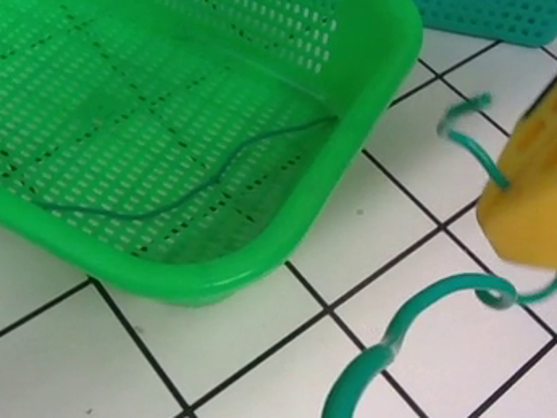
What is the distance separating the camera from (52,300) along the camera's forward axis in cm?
37.6

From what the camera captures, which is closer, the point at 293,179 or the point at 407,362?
the point at 407,362

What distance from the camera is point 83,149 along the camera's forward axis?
1.430 feet

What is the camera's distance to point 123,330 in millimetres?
368

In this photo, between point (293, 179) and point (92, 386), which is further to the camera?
point (293, 179)

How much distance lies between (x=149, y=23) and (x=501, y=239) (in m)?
0.399

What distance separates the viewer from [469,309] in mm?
385

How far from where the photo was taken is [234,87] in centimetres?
47.3

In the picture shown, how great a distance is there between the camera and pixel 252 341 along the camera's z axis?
368 mm

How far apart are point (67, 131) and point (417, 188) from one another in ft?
0.792

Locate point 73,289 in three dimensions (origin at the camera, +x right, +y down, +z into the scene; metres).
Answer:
(-0.120, 0.048, 0.381)

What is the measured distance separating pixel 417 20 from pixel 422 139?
10.0 centimetres

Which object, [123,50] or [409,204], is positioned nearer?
[409,204]

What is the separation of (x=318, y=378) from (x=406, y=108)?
220 millimetres

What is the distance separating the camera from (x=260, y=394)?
1.149 feet

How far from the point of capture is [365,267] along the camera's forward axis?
399 millimetres

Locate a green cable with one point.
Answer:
(362, 380)

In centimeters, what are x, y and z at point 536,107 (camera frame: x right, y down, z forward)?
(7.5, -2.9, 18.0)
